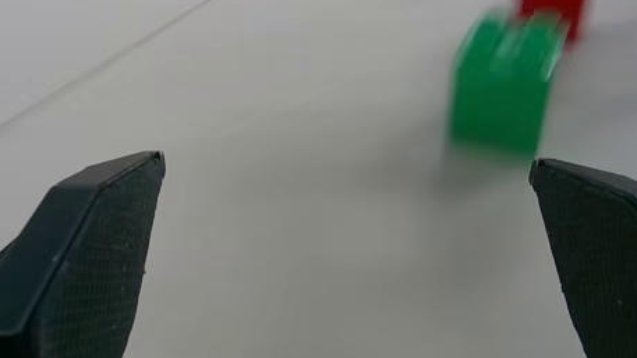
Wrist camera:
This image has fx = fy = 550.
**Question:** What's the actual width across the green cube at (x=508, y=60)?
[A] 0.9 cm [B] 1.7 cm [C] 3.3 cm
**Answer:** [C]

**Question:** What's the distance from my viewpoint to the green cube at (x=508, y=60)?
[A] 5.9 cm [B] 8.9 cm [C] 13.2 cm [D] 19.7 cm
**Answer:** [D]

